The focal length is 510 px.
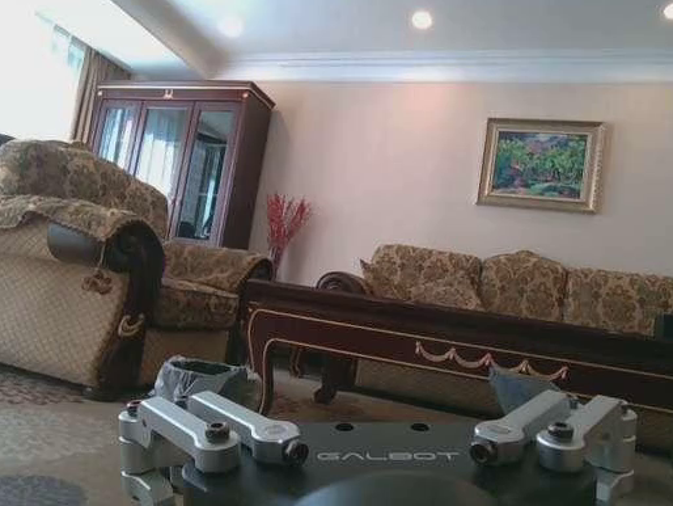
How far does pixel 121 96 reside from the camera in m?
4.460

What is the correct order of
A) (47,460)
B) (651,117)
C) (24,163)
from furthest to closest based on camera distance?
(651,117) → (24,163) → (47,460)

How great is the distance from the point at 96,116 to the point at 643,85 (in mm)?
4375

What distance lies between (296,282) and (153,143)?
170.7cm

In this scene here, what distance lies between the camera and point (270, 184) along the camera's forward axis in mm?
4316

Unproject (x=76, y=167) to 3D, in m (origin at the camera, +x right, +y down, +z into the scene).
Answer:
(-1.167, -0.385, 2.314)

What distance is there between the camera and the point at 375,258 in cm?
357.0

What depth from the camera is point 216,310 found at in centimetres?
226.6

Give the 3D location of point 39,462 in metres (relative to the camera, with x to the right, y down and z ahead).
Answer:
(-0.681, 0.480, 1.171)

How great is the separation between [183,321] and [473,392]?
1.509 meters

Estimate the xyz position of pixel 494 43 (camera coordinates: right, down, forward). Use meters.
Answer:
(1.159, -1.536, 3.752)

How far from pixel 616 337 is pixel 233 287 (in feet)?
5.506

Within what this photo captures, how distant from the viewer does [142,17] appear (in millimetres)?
3871

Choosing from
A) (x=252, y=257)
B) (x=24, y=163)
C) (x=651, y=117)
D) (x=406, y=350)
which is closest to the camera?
(x=406, y=350)

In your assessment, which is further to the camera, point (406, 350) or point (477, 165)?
point (477, 165)

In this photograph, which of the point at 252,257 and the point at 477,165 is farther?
the point at 477,165

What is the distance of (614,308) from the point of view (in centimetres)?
300.9

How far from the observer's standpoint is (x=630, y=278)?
3056mm

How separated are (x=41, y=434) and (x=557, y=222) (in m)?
3.251

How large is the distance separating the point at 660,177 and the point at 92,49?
4.650 m

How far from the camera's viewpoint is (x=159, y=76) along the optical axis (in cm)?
481.8

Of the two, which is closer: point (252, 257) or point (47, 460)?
point (47, 460)

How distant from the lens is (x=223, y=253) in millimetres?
2657
